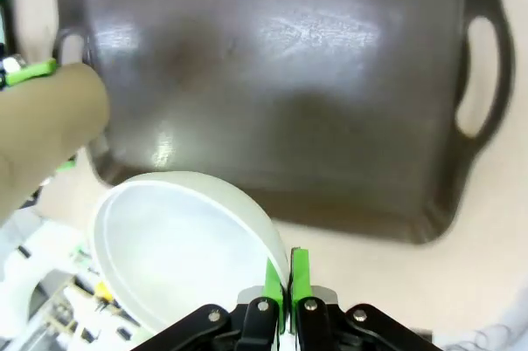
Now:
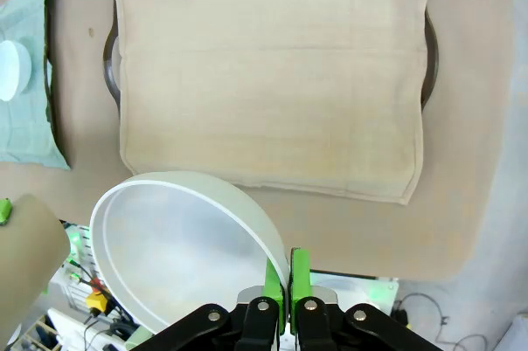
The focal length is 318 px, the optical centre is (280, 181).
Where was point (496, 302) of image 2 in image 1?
[525, 295]
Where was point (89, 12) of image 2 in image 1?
[43, 8]
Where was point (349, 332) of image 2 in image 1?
on the gripper
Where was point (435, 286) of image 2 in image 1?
hidden
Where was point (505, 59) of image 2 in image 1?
out of view
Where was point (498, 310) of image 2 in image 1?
[525, 303]
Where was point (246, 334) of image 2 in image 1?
on the gripper
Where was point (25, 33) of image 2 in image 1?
out of view
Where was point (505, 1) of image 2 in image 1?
out of view
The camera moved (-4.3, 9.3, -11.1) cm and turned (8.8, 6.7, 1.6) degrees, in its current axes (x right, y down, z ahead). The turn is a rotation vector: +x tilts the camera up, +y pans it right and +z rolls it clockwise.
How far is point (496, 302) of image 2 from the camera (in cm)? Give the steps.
Same point in image 1: (525, 295)
Lens distortion: too large to triangulate
Depth ≈ 142.5 cm
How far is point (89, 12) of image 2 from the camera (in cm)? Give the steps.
Same point in image 1: (43, 8)
Lens distortion: too large to triangulate
Depth ≈ 38.1 cm
